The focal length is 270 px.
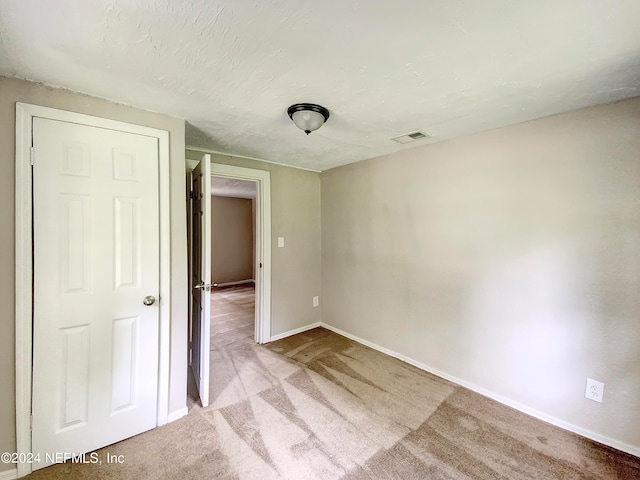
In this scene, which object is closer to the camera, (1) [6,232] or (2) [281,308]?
(1) [6,232]

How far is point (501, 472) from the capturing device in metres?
1.51

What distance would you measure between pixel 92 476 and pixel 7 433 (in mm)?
491

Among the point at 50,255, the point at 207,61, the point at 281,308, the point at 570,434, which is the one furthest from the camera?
the point at 281,308

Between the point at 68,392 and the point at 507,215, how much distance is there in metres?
3.14

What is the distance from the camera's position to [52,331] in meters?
1.52

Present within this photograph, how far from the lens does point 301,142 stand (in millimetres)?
2465

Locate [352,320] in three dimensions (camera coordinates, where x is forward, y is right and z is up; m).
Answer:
(3.33, 0.40, -0.99)

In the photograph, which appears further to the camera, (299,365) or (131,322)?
(299,365)

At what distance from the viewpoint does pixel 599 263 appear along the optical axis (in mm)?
1718

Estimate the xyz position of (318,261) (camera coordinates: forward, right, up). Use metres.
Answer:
(3.72, -0.02, -0.30)

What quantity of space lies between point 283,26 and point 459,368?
8.96 feet

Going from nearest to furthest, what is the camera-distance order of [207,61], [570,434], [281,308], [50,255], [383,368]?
[207,61] → [50,255] → [570,434] → [383,368] → [281,308]

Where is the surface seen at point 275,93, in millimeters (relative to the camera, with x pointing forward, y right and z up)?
(1560, -257, 845)

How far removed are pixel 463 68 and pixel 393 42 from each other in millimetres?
428

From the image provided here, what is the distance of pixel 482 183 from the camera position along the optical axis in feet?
7.27

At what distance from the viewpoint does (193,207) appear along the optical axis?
236 centimetres

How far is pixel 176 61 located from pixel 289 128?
95 centimetres

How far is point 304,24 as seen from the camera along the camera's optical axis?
1.04 meters

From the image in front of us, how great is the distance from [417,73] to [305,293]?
2797 millimetres

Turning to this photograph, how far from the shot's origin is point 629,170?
1623 millimetres

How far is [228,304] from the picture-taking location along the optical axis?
4891 millimetres

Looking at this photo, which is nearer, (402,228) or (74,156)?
(74,156)
